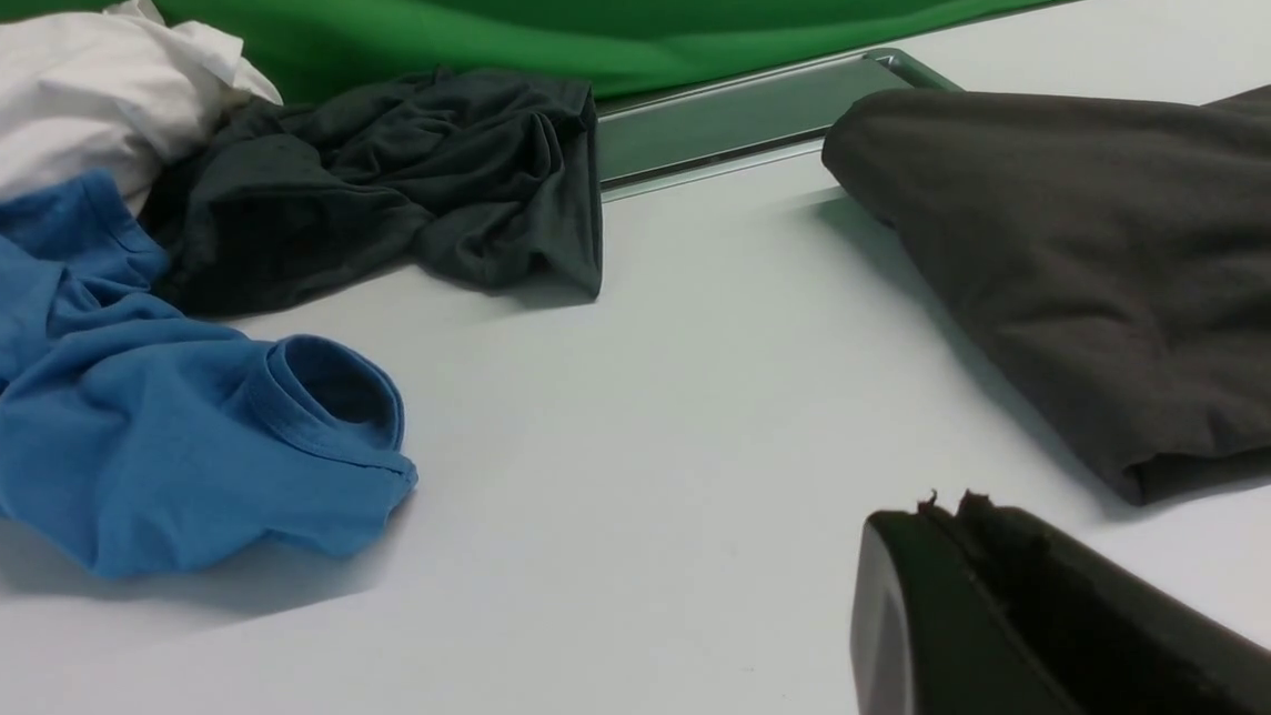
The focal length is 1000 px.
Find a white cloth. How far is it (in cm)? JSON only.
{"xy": [7, 108], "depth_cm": 47.1}
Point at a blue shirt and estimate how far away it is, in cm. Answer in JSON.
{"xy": [127, 408], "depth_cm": 36.3}
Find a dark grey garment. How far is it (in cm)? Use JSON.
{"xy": [382, 192], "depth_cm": 50.7}
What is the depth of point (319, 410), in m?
0.379
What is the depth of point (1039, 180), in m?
0.396
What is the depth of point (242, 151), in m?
0.495
